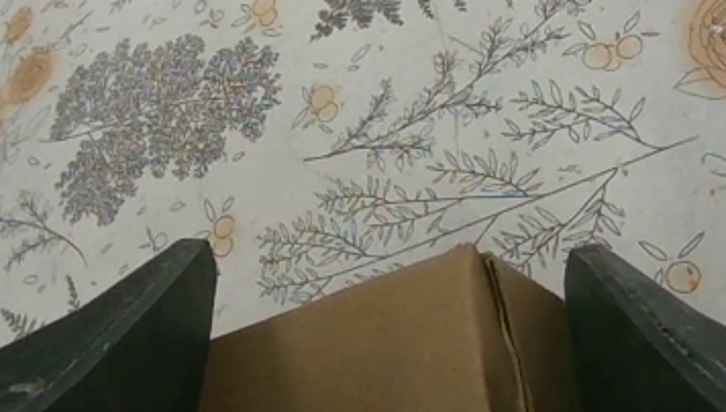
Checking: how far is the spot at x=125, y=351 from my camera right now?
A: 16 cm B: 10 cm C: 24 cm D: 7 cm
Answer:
B: 10 cm
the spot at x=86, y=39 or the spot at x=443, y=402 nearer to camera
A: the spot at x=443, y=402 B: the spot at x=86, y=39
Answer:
A: the spot at x=443, y=402
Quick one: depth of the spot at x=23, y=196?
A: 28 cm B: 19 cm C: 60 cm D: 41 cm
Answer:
D: 41 cm
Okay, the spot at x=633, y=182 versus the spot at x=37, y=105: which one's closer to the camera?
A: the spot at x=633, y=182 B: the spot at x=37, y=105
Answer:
A: the spot at x=633, y=182
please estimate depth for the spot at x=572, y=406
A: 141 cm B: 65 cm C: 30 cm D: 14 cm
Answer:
D: 14 cm
